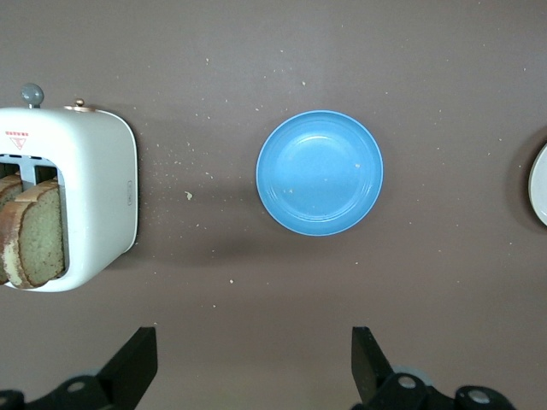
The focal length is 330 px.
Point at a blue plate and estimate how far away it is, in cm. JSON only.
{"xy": [319, 172], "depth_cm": 53.4}
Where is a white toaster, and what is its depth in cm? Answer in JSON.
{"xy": [94, 196], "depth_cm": 39.8}
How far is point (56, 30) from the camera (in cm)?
47.7
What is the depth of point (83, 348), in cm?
61.1
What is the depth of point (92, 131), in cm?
40.4
